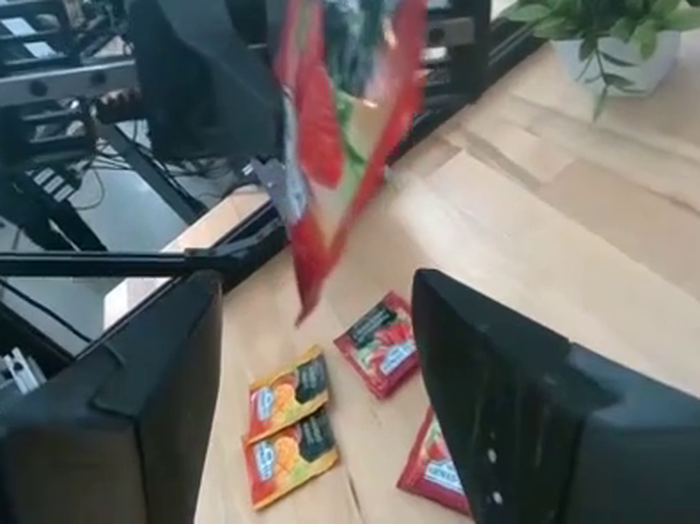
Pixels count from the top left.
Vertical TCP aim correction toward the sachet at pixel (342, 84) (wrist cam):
Up
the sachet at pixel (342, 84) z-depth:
8.4 cm
